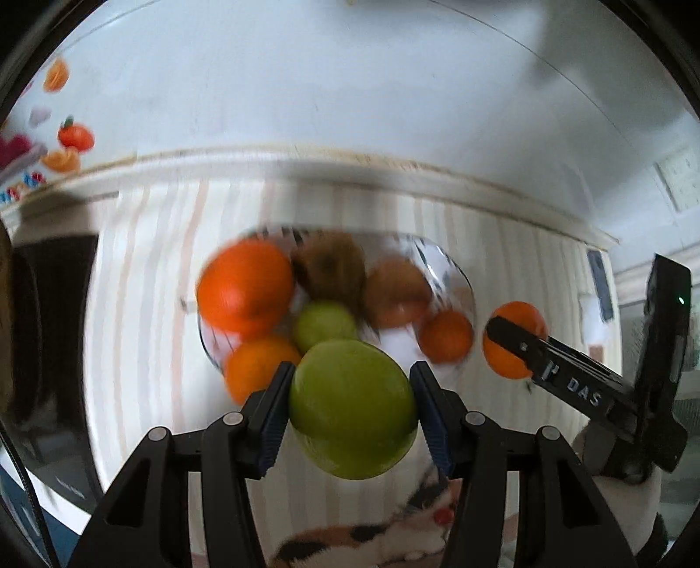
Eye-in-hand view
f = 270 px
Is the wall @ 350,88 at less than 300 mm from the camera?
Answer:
Yes.
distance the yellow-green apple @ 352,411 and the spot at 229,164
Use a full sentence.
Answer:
The segment joining the yellow-green apple @ 352,411 and the spot at 229,164 has a length of 290 mm.
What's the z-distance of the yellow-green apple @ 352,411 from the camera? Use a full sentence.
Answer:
The distance between the lens and the yellow-green apple @ 352,411 is 84 mm.
